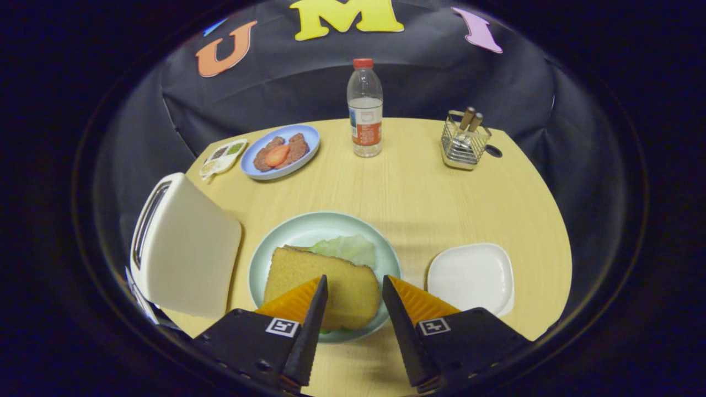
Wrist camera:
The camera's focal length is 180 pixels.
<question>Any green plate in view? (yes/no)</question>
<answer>yes</answer>
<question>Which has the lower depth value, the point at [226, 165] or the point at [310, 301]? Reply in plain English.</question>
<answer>Comparing the point at [226, 165] and the point at [310, 301], the smaller distance from the camera belongs to the point at [310, 301].</answer>
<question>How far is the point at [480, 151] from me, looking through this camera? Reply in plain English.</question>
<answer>Judging by eye, the point at [480, 151] is 27.8 cm from the camera.</answer>
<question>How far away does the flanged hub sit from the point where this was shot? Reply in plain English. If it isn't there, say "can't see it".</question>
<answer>can't see it</answer>
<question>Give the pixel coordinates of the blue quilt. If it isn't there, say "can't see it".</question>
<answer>can't see it</answer>
